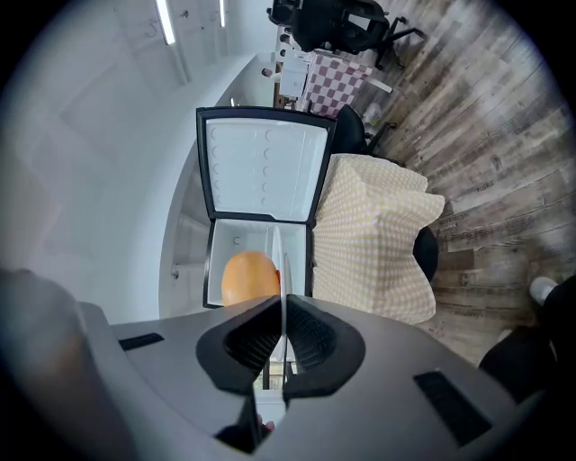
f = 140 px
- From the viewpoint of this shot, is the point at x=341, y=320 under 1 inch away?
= No
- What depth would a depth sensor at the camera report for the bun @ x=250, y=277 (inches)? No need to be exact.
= 5
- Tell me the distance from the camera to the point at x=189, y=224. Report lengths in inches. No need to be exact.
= 130
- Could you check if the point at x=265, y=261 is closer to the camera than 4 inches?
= No
